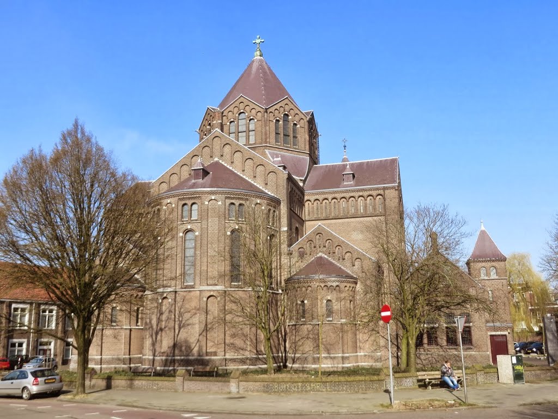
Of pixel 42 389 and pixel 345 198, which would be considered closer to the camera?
pixel 42 389

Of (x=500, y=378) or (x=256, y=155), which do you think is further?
(x=256, y=155)

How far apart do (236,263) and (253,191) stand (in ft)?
17.6

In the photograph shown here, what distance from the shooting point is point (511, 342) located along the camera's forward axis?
42125 mm

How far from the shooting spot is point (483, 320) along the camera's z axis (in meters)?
39.9

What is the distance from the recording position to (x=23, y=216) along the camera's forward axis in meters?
21.7

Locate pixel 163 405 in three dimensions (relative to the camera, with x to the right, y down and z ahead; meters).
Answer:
(-4.41, 7.47, 19.75)

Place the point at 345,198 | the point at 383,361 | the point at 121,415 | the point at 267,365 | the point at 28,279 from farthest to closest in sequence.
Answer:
1. the point at 345,198
2. the point at 383,361
3. the point at 267,365
4. the point at 28,279
5. the point at 121,415

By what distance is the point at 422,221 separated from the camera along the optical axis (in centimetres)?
3083

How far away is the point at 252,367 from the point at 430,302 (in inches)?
472

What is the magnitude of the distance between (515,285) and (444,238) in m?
40.2

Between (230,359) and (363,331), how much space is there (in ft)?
33.6

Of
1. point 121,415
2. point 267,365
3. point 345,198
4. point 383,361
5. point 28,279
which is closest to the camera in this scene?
point 121,415

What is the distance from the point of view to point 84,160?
2303cm

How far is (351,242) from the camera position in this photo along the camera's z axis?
4344 centimetres

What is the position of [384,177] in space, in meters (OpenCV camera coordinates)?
(9.33, -2.87, 45.69)

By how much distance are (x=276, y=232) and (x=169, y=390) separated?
15.9m

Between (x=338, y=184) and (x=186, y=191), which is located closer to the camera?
(x=186, y=191)

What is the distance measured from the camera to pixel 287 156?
47938 millimetres

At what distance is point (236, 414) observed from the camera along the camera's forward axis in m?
17.6

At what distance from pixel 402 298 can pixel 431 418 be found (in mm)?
14690

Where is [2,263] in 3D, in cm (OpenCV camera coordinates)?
(-1217, 236, 2273)

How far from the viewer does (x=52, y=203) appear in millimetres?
22141
